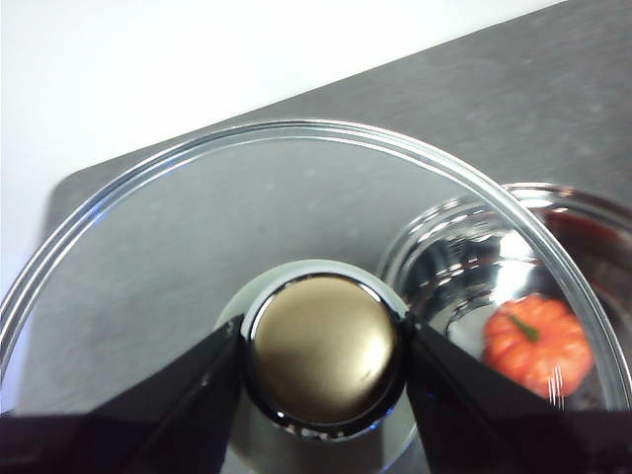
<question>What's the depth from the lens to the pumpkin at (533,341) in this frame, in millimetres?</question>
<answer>approximately 350 millimetres</answer>
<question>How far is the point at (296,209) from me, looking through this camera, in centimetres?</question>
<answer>approximately 64.1 centimetres</answer>
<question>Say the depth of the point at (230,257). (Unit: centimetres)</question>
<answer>approximately 61.2 centimetres</answer>
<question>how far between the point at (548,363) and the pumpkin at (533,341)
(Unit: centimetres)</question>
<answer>approximately 1.9 centimetres</answer>
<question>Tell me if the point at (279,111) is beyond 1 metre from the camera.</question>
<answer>no</answer>
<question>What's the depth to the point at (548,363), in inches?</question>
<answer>approximately 13.4 inches</answer>
